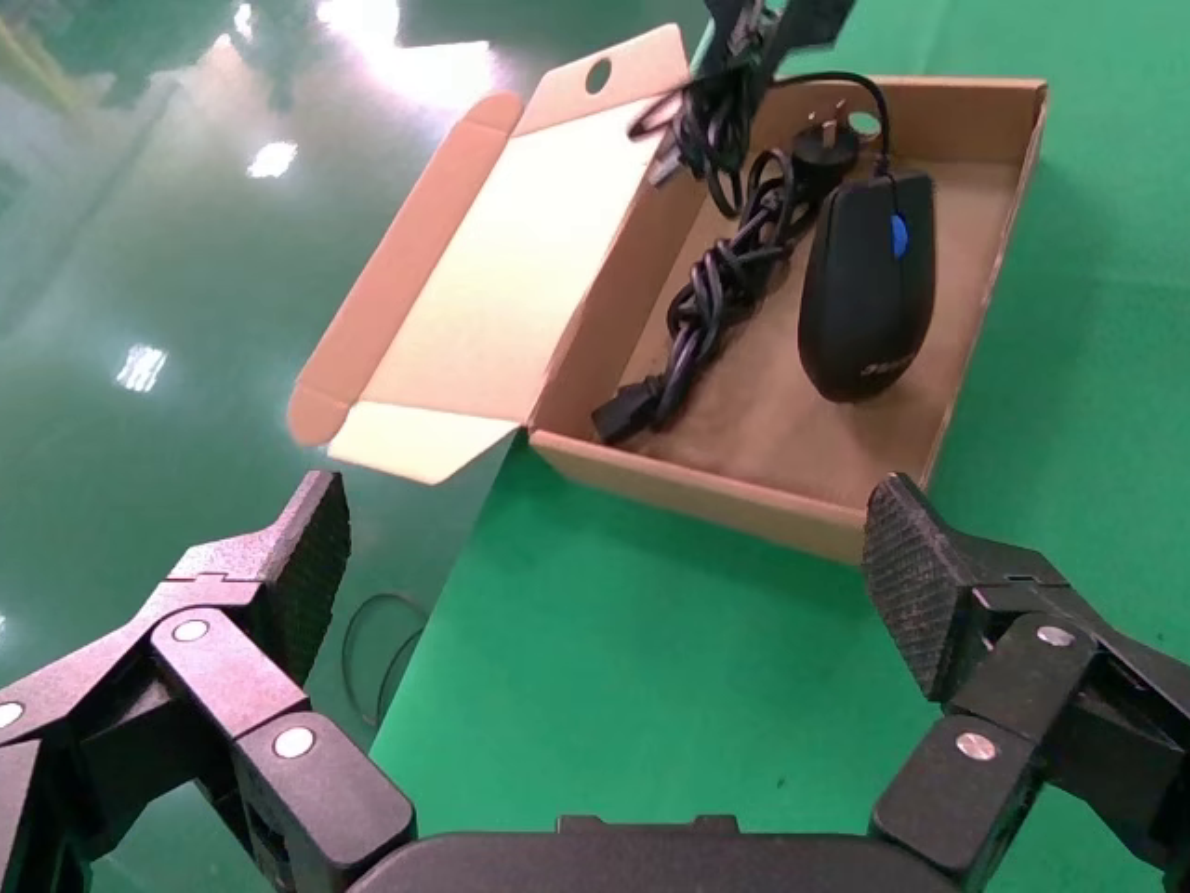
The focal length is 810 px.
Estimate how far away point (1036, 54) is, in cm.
42.5
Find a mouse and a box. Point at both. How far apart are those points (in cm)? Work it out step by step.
Mouse: pixel (865, 315), depth: about 31.7 cm
Box: pixel (499, 324), depth: about 46.5 cm
Difference in the image plane: about 15.6 cm
Depth difference = 46.5 - 31.7 = 14.8 cm
Distance = sqrt(difference in the image plane^2 + depth difference^2) = sqrt(15.6^2 + 14.8^2) = 21.5 cm
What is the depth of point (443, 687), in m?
0.414
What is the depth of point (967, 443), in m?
0.359
